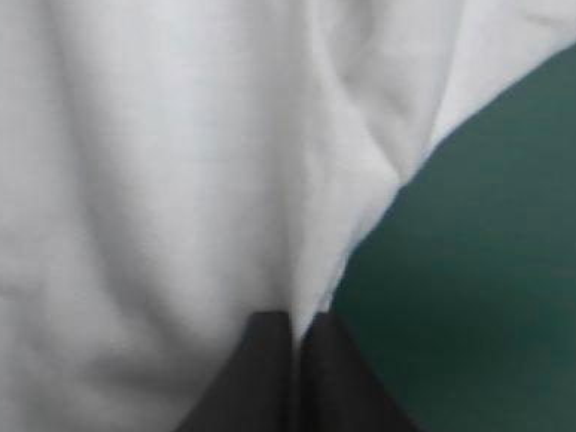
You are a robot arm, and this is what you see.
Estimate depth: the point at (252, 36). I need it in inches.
Estimated at 5in.

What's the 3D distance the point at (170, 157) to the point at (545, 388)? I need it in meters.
Straight line: 0.09m.

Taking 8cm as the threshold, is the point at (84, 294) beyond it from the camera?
yes

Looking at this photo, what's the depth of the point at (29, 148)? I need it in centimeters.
14cm.

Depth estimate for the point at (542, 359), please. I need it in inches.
The point at (542, 359) sits about 6in away.

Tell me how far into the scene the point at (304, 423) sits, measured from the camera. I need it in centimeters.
I'd estimate 11cm.

